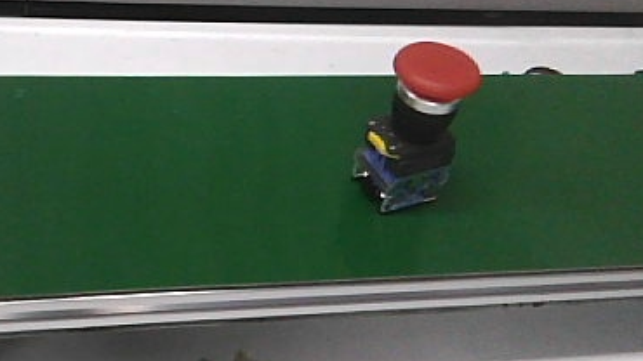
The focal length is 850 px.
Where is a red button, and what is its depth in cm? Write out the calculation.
Location: (437, 73)
Endpoints: (397, 72), (478, 72)
Apparent span = 478 - 397 = 81 px
Physical span: about 3.6 cm
Depth = focal length * physical span / apparent span = 850 * 3.6 / 81 = 37.8 cm
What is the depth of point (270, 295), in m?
0.37
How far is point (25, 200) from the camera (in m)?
0.39
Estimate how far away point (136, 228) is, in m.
0.38
